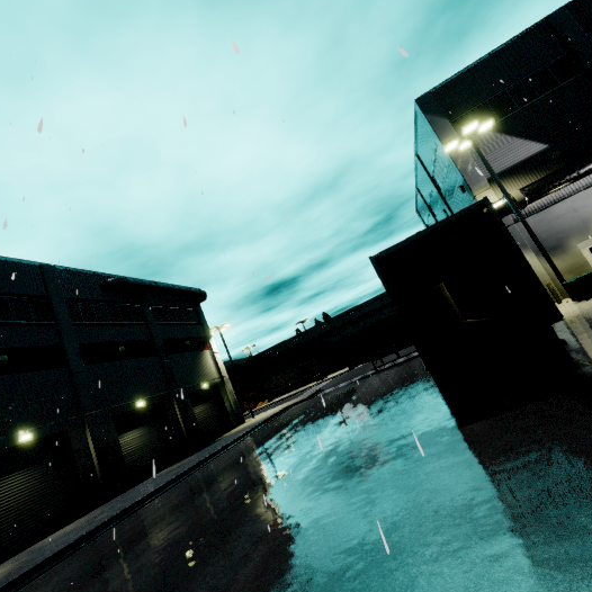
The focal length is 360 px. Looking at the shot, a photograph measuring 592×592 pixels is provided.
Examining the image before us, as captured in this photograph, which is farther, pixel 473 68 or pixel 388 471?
pixel 473 68

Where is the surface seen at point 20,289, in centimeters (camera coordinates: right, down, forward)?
(-1620, -32, 2031)

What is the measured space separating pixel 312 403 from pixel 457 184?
18756mm

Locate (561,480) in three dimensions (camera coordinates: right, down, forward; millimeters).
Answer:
(3023, 2119, 4309)

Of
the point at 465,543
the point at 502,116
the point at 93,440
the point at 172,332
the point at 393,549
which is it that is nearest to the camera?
the point at 465,543

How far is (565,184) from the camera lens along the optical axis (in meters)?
19.9

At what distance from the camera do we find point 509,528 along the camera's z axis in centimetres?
384

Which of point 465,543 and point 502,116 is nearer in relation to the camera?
point 465,543

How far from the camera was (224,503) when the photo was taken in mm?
9591

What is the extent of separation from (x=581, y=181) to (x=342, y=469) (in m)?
22.0

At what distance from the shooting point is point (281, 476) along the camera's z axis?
9.83 meters

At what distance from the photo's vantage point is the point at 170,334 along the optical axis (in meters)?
31.2

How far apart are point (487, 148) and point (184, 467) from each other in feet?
84.6

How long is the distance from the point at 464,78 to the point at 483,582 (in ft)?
88.8

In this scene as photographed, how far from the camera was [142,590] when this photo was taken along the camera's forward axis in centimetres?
619

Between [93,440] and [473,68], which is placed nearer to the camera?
[93,440]

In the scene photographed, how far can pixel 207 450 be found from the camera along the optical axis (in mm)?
23500

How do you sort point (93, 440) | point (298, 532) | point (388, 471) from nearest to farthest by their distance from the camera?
point (298, 532) → point (388, 471) → point (93, 440)

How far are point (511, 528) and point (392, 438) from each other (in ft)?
17.2

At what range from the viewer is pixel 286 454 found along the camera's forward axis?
12624 mm

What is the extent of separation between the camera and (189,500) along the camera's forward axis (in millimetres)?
11942

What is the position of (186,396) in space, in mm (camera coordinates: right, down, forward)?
(-9126, 8353, 29265)

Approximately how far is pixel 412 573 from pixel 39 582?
11.4m
